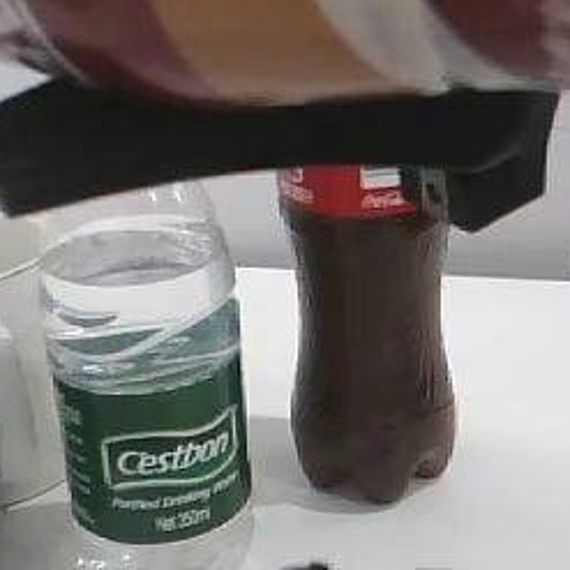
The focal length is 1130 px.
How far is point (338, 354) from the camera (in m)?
0.399
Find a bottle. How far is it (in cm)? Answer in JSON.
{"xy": [139, 282], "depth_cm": 33.0}
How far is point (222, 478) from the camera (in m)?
0.359
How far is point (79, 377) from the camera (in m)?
0.338
